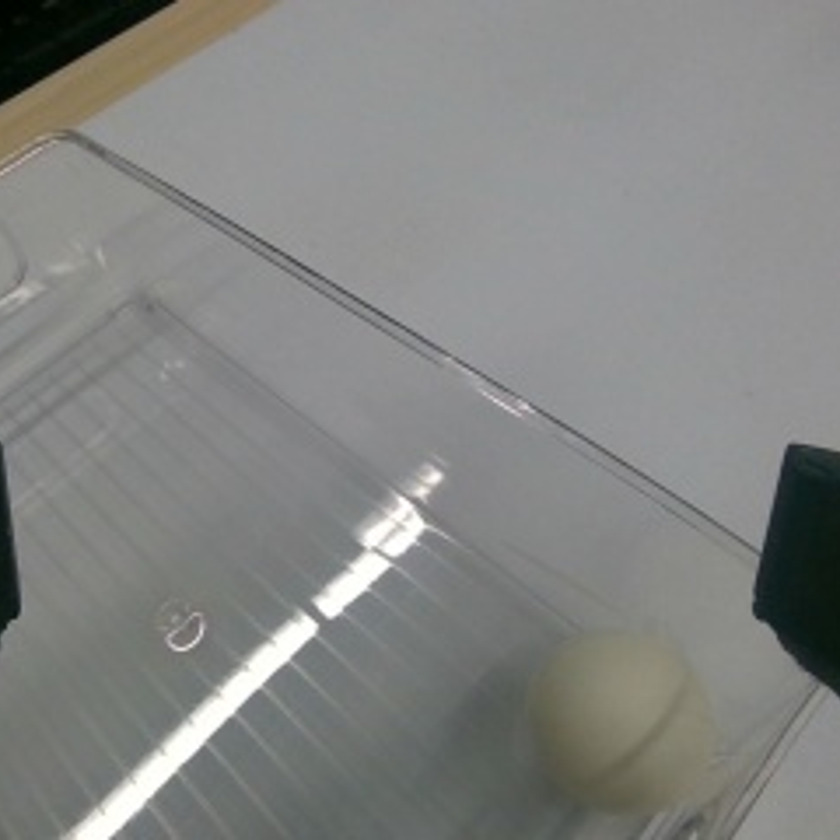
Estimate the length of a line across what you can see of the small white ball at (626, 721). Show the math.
Physical span ≈ 3.5 cm
Edges: (544, 752), (702, 693)
Apparent span = √((702 - 544)² + (752 - 693)²) = 169 px
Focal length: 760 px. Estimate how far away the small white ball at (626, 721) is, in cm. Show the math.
Depth = focal length · physical span / apparent span = 760 · 3.5 / 169 = 15.7 cm
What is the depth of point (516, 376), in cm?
26.0
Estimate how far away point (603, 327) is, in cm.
26.7
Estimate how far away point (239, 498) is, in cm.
24.7
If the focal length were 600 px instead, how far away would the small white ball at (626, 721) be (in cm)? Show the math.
Depth = focal length · physical span / apparent span = 600 · 3.5 / 169 = 12.4 cm
